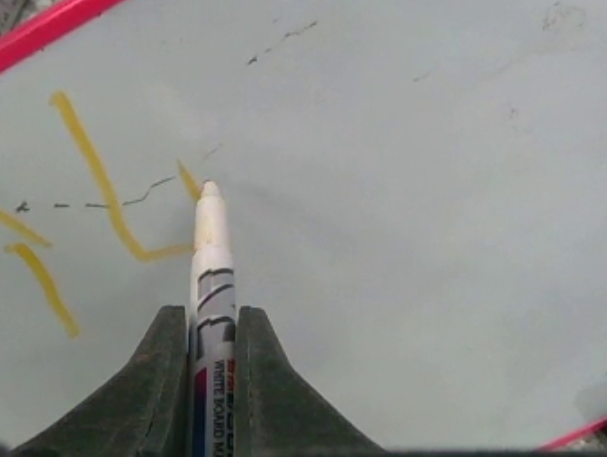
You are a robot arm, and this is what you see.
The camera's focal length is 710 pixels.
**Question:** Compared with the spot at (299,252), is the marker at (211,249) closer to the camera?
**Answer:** yes

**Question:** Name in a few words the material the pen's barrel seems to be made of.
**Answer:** Smooth, printed plastic

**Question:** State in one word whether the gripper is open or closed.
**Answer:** Closed

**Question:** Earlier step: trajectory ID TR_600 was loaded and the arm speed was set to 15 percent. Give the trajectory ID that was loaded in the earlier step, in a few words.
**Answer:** Trajectory ID TR_600

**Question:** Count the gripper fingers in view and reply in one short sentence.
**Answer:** There are two gripper fingers in view.

